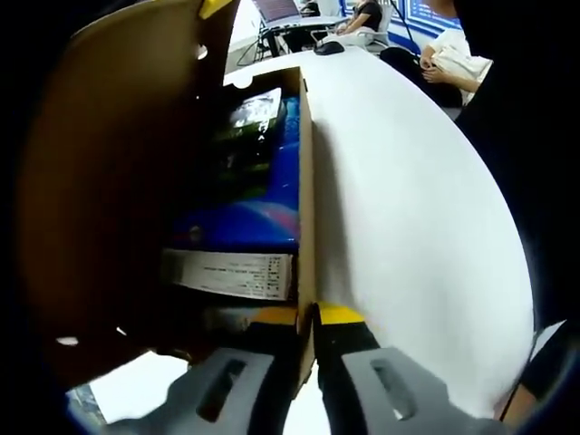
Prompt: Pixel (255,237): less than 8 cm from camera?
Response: no

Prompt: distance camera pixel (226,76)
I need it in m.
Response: 0.473 m

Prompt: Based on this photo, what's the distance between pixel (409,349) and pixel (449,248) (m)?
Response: 0.105 m

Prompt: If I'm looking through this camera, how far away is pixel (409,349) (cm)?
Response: 12.2 cm

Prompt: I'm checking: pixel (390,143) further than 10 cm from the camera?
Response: yes

